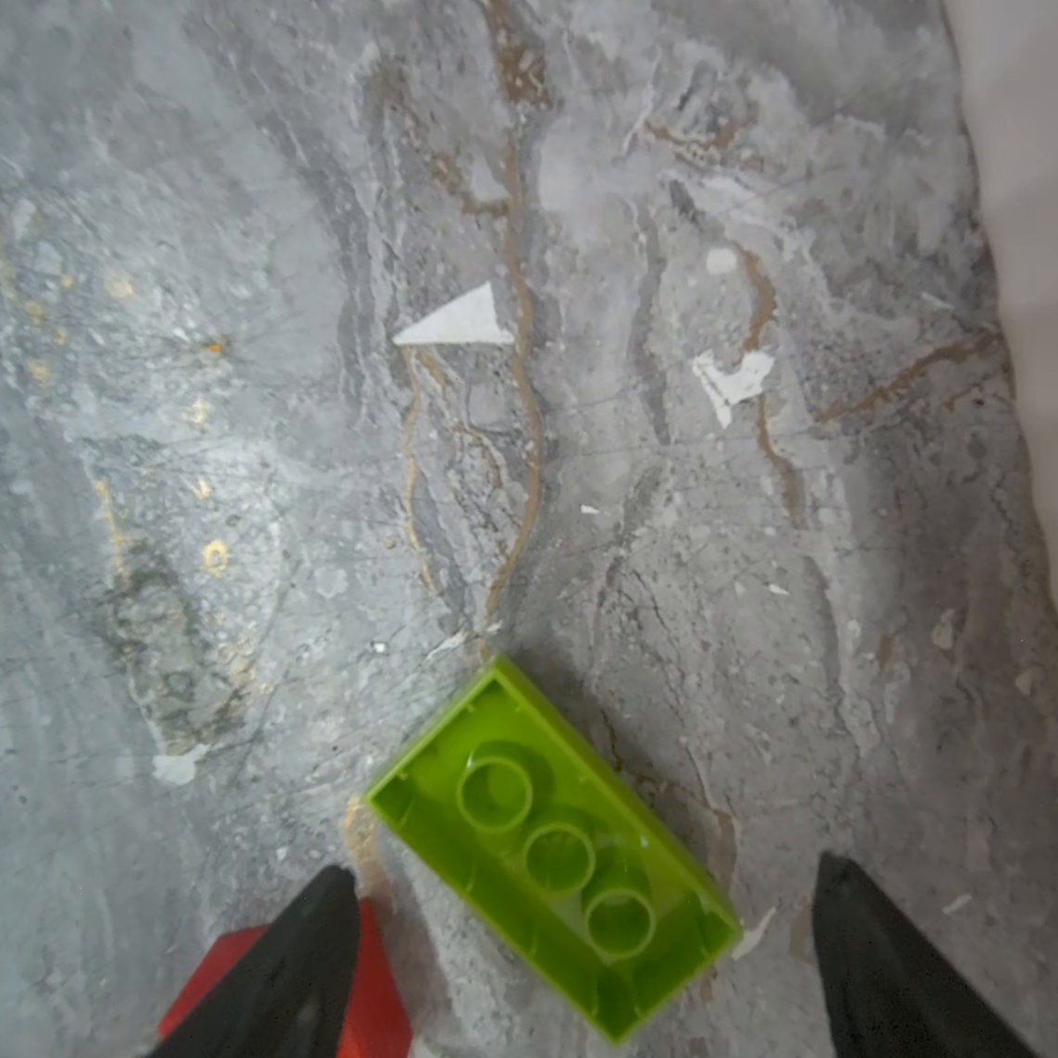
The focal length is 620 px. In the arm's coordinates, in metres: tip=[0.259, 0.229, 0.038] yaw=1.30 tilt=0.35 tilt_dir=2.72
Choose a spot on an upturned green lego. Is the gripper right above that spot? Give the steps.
Upturned green lego: pixel (552, 852)
Where the gripper would land: (589, 847)
Gap right in the image: about -0.007 m
Gap up in the image: about -0.002 m
Image right, in the arm's axes = (cos(yaw), sin(yaw)) = (cos(1.30), sin(1.30)) = (0.267, 0.964)
Image up, in the arm's axes = (-sin(yaw), cos(yaw)) = (-0.964, 0.267)
Move = gap right * image right + gap up * image up = -0.007 * (0.267, 0.964) + (-0.002) * (-0.964, 0.267) = (0.000, -0.007) m
New position = tip + move = (0.259, 0.229) + (0.000, -0.007) = (0.259, 0.222) m
Distance to move = sqrt(0.000^2 + (-0.007)^2) = 0.007 m
Lined up (within 0.02 m)? 0.007 < 0.02, so yes
